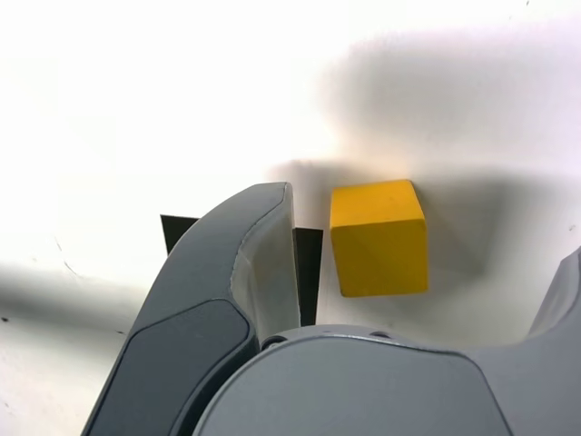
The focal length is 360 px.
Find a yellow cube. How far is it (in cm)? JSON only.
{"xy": [378, 222], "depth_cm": 14.2}
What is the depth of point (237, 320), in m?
0.070
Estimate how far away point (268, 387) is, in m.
0.055
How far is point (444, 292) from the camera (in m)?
0.210
